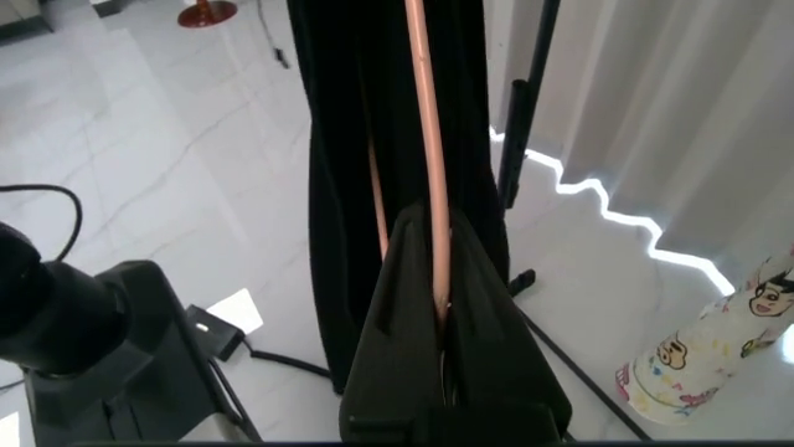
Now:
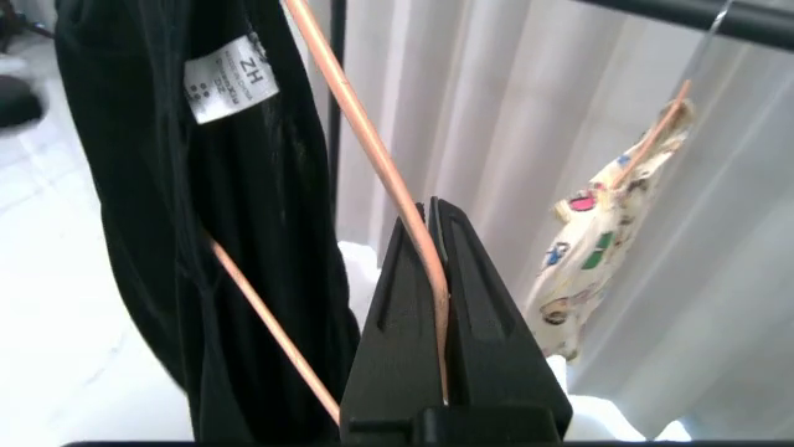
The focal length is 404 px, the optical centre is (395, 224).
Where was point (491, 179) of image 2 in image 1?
[739, 87]
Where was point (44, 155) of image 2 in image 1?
[250, 68]
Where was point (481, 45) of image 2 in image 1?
out of view
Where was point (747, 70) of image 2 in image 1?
out of view
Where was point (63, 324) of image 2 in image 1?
[269, 214]
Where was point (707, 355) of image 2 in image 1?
out of view
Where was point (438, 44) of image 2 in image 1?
out of view
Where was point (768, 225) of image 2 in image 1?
out of view
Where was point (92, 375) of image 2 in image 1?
[290, 259]
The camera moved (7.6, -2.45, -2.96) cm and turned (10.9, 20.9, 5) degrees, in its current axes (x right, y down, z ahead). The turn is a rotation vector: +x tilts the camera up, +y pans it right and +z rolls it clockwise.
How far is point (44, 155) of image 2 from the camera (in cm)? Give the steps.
Same point in image 1: (250, 68)
Lens distortion: small
Corrected for the turn = (250, 68) rotated by (-10.9, -20.9, -5) degrees = (51, 148)
Parallax in x = 51 - 44 = 7 px, too small to triangulate
Depth ≈ 177.5 cm
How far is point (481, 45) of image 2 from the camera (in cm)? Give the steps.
Same point in image 1: out of view, so can't triangulate
Depth ≈ 87.2 cm
